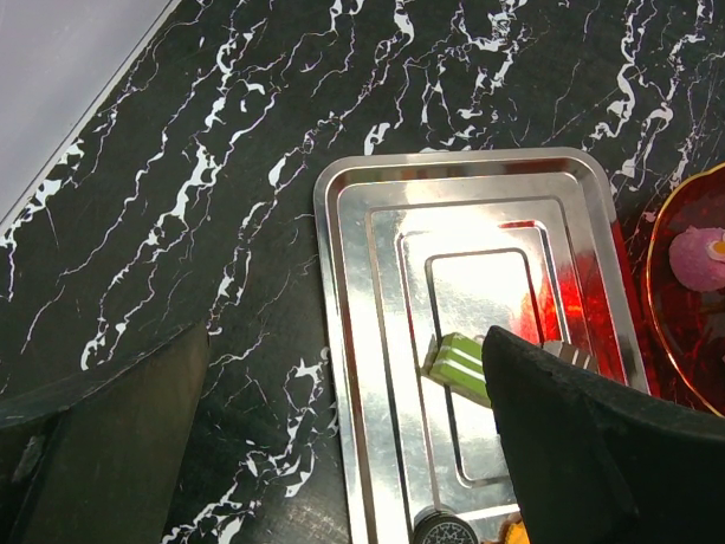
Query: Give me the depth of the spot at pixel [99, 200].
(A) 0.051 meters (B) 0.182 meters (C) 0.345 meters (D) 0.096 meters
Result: (C)
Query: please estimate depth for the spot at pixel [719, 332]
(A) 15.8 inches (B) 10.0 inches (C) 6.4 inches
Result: (A)
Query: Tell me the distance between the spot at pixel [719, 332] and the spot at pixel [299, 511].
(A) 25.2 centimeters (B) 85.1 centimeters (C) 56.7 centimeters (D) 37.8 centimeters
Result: (D)
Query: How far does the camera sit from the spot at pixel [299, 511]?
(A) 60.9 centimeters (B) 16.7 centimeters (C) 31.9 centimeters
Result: (C)
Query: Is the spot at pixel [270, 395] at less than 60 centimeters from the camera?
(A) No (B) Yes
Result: (B)
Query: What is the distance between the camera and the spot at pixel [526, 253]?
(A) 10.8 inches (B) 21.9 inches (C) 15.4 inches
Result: (C)
